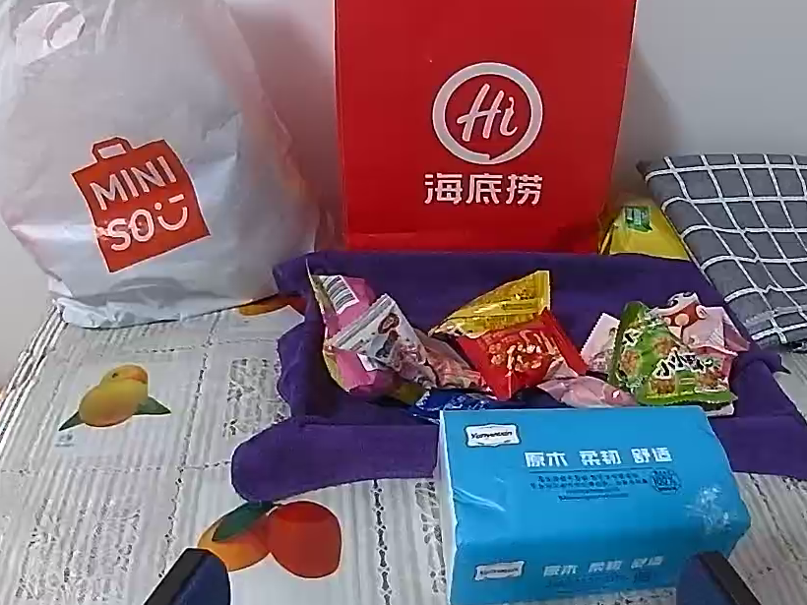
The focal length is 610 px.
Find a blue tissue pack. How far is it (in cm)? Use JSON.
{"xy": [553, 500], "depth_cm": 27.8}
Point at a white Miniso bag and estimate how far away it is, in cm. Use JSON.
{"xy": [132, 150], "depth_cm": 35.8}
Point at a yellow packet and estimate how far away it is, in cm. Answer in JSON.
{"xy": [521, 300], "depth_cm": 41.6}
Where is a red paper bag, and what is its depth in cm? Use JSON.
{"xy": [482, 83], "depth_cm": 40.7}
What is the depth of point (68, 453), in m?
0.351
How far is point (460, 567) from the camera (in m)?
0.272
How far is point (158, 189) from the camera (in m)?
0.390
